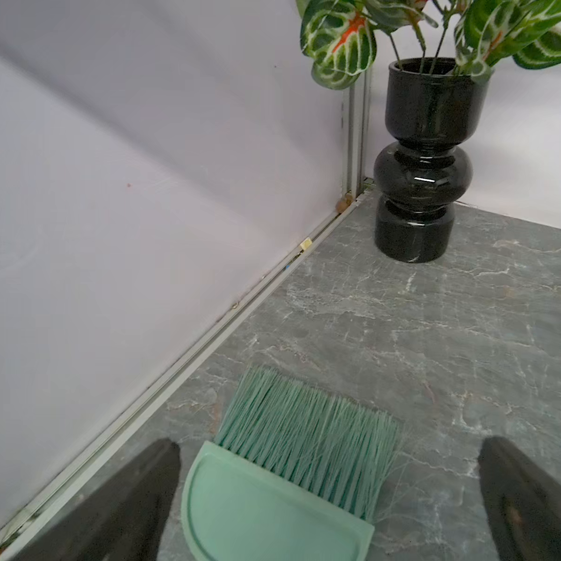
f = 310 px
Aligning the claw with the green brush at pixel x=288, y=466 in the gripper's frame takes 0.022 m left and 0.115 m down.
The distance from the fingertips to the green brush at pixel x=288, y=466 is 0.137 m.
